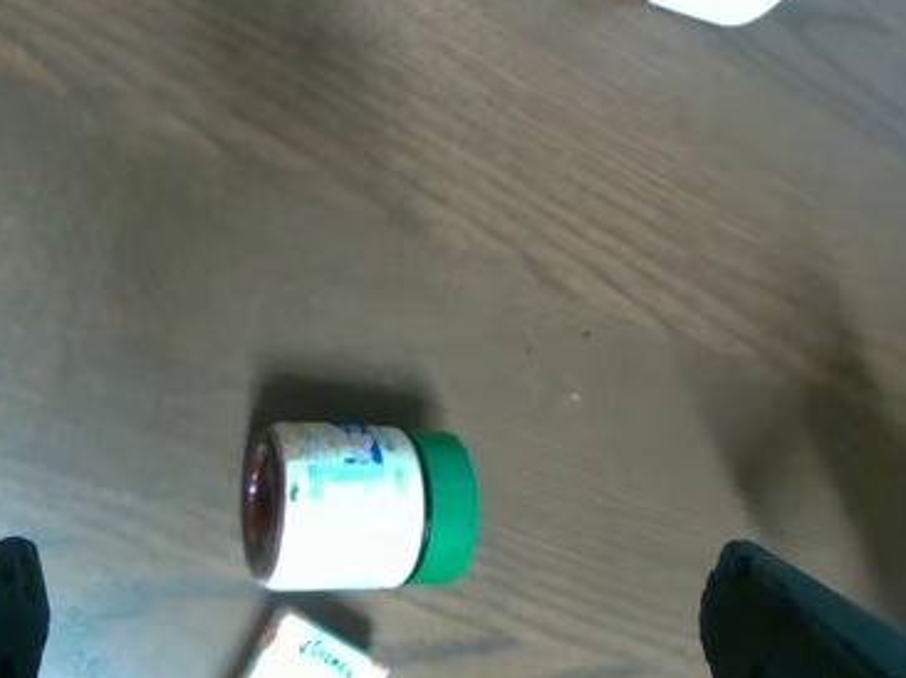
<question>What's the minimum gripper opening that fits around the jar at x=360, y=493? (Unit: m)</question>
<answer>Something like 0.063 meters.</answer>
